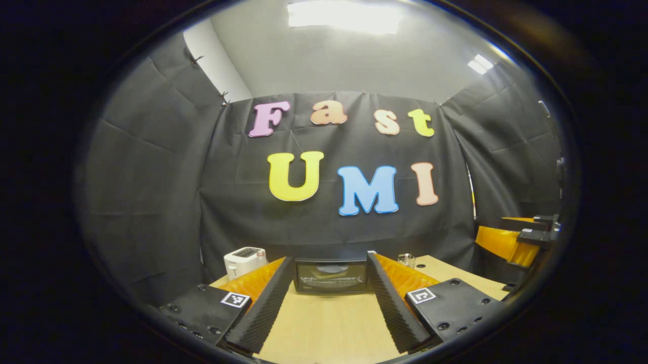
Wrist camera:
> Is the black electric oven at (331,276) less than 40 centimeters away from where the picture was taken? True or false?
False
> The toaster at (244,260) is how far from the camera, in cm? Tell me briefly.
The depth is 57.2 centimeters.
> Tell me which of point (404,77) and point (261,84) sits nearer to the lens. Tell me briefly.
Point (404,77) is nearer.
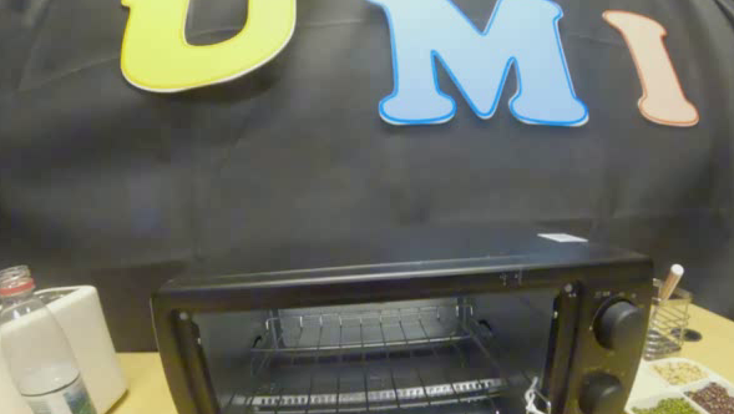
> Is point (358,131) less than 40 centimeters away from where the picture was taken? True or false?
False
> Point (619,168) is how far from the camera, in cm? Tell me briefly.
The depth is 61.9 centimeters.
> Tell me which of point (19,203) and point (484,397) sits nearer to the lens. Tell me briefly.
Point (484,397) is nearer.
